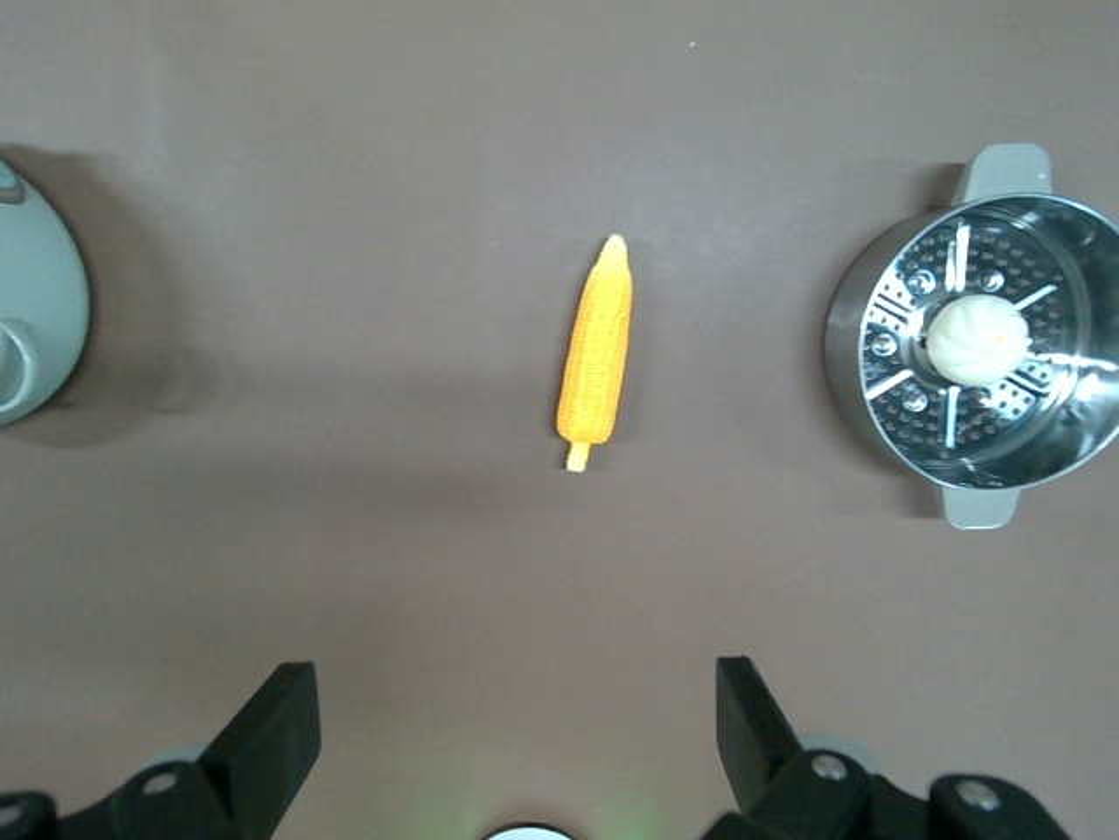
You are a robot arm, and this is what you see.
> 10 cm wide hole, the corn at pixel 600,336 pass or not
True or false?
true
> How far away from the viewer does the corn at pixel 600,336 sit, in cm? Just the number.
56.6
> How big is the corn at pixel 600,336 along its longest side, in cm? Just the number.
20.8
